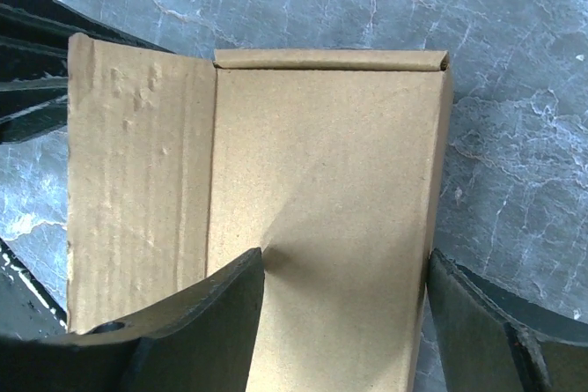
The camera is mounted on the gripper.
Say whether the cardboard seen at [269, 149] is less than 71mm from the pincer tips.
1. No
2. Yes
2.
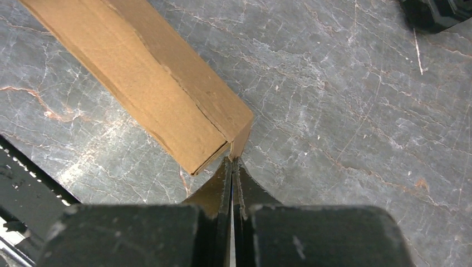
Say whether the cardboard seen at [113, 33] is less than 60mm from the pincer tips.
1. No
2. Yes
1.
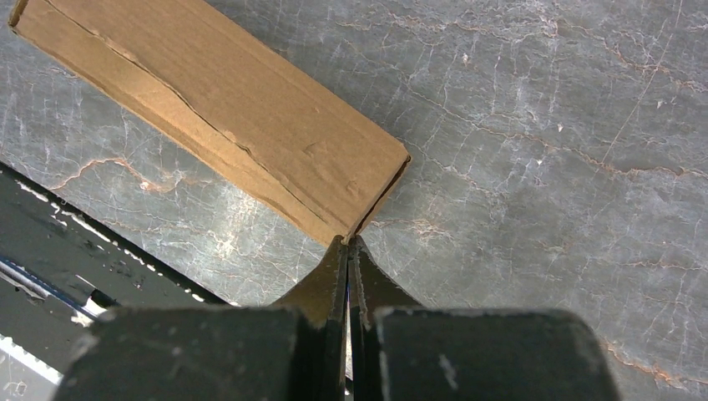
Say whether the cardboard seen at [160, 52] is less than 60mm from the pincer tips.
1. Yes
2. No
2.
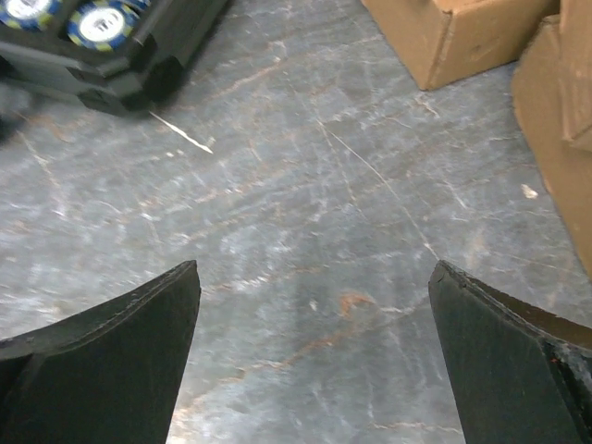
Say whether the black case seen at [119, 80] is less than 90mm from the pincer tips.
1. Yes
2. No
2.
